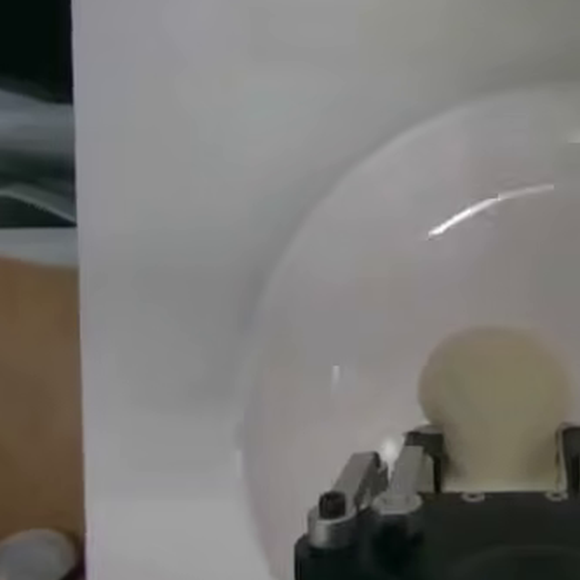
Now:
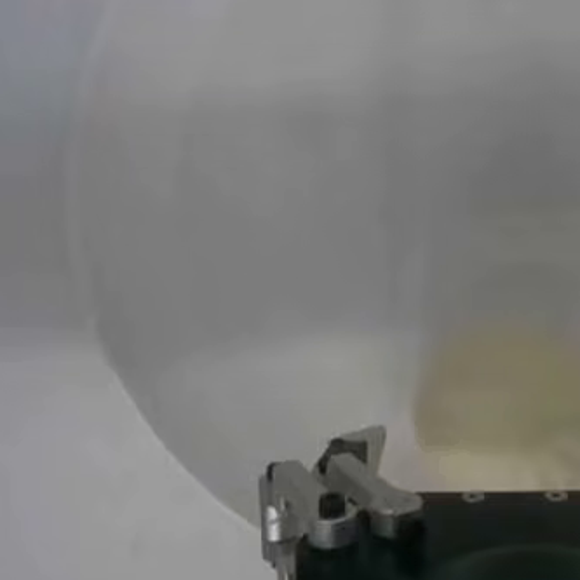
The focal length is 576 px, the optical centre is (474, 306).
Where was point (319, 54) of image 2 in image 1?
[453, 282]
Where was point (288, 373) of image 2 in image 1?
hidden
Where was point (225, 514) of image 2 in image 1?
out of view
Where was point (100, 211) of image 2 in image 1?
[258, 400]
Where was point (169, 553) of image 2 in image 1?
out of view
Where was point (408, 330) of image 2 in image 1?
hidden
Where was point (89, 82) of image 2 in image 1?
[259, 287]
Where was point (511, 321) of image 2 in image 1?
out of view
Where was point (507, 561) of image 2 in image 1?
on the gripper
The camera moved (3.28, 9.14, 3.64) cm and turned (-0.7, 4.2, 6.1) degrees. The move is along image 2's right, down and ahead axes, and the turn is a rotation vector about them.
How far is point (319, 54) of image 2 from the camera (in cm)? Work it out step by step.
In image 1: (453, 282)
Lens distortion: small
Corrected for the turn = (453, 282) rotated by (0.7, -4.2, -6.1) degrees = (408, 279)
Disparity in y = 279 - 54 = 225 px
Pixels from centre = 279 - 306 = -27 px
Depth = (focal length · move down - pixels from centre · move ahead) / disparity = (576 · 9.14 - (-27) · 3.64) / 225 = (5264.64 - (-98.28)) / 225 = 5362.92 / 225 = 23.8 cm
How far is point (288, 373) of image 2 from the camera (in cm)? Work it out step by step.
In image 1: hidden, so can't triangulate
Estimated depth ≈ 24.5 cm
